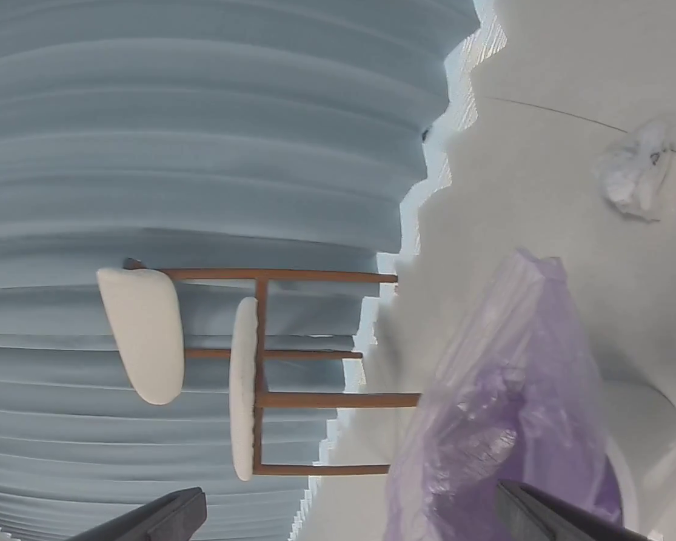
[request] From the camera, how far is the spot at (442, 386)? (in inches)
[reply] 11.2 in
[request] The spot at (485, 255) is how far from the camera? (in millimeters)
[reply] 584 mm
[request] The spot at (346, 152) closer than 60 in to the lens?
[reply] yep
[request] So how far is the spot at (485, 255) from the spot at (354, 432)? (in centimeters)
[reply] 84.2 cm
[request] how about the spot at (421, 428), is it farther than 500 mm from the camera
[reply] nope
